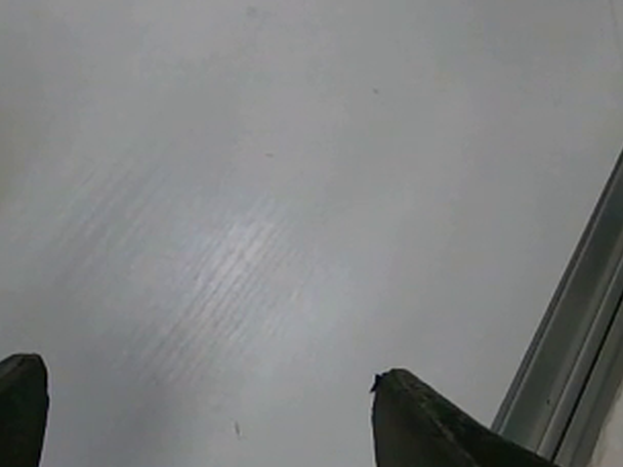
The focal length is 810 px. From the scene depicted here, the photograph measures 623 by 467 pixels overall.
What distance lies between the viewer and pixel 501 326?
0.37 m

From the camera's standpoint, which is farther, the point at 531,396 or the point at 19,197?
the point at 531,396

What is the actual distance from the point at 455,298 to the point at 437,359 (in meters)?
0.03

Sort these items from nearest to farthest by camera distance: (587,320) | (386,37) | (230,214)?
1. (230,214)
2. (386,37)
3. (587,320)

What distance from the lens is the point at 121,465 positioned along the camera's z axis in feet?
0.82

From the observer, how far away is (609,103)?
430 mm

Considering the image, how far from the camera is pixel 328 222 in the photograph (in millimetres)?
312

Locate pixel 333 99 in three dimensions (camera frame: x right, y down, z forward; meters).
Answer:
(0.008, -0.052, 0.319)

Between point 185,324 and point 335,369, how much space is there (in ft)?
0.22

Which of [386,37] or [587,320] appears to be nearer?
[386,37]

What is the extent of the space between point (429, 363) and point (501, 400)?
4.8 cm

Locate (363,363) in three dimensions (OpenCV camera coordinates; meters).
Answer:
(0.020, 0.051, 0.316)

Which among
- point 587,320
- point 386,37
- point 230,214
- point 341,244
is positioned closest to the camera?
point 230,214

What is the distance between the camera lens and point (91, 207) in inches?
9.98

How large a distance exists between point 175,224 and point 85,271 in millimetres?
36

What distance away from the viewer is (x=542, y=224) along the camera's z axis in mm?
389

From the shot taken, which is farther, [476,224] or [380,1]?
[476,224]

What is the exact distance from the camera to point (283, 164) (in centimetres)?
30.1

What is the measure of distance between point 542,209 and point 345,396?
14.4 centimetres

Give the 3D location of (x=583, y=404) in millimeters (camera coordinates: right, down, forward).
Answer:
(133, 85, 405)

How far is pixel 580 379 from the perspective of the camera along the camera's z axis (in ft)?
1.32

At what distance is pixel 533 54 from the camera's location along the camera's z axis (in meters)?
0.40
